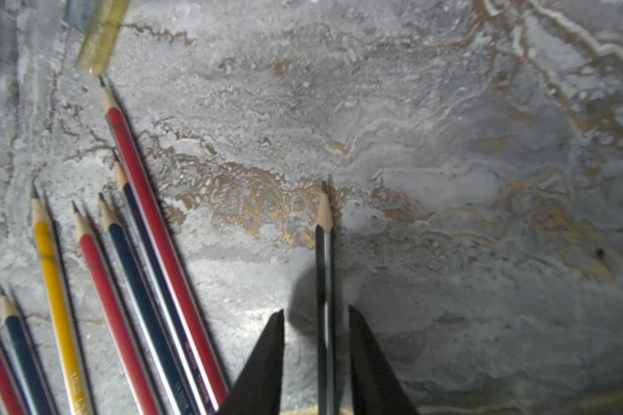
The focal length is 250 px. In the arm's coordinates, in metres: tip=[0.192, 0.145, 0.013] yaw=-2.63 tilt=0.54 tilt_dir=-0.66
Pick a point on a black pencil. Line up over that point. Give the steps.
Black pencil: pixel (325, 276)
Going straight down, the gripper lands at: (326, 319)
Error right in the image ~ -0.001 m
Error up in the image ~ 0.017 m
Image right, in the arm's axes = (cos(yaw), sin(yaw)) = (cos(-2.63), sin(-2.63)) = (-0.872, -0.490)
Image up, in the arm's axes = (-sin(yaw), cos(yaw)) = (0.490, -0.872)
Move = error right * image right + error up * image up = -0.001 * (-0.872, -0.490) + 0.017 * (0.490, -0.872) = (0.009, -0.014) m
Goal = tip + move = (0.192, 0.145) + (0.009, -0.014) = (0.201, 0.131) m
Distance to move = sqrt(0.009**2 + (-0.014)**2) = 0.017 m
Lined up before moving (within 0.02 m)? 0.017 < 0.02, so yes
